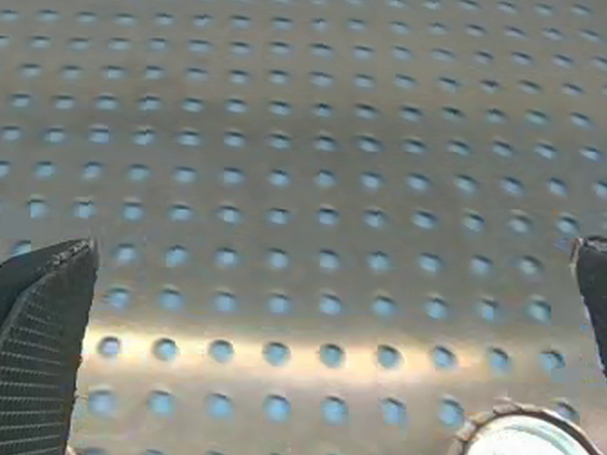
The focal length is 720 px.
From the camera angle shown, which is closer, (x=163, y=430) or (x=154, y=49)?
(x=163, y=430)

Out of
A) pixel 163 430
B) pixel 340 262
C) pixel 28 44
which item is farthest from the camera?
pixel 28 44

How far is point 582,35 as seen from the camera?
1.028ft

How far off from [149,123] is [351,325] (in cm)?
10.8

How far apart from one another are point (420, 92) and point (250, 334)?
12.5 centimetres

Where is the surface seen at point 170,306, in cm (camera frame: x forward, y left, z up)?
(22.1, 4.1, -2.4)

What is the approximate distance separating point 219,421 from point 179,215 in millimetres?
73

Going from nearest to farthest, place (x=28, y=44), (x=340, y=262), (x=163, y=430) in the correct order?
(x=163, y=430)
(x=340, y=262)
(x=28, y=44)

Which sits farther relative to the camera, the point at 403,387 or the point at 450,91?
the point at 450,91

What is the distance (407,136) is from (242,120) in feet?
0.20

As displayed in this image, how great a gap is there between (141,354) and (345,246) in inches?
2.96

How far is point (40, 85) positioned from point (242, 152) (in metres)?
0.09

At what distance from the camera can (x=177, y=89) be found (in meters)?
0.27

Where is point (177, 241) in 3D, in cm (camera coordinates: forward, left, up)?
(23.5, 4.2, -0.4)

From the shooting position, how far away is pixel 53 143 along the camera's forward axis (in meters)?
0.25

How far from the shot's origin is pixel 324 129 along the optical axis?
26.9 cm

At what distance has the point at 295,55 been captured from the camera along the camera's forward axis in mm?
290

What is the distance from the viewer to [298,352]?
0.711ft

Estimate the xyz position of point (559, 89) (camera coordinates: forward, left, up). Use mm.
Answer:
(293, -103, 56)

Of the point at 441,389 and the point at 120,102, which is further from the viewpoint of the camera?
the point at 120,102

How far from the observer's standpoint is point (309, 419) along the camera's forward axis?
206 mm

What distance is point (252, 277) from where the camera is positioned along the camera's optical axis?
0.23 m

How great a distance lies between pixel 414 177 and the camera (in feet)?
0.86
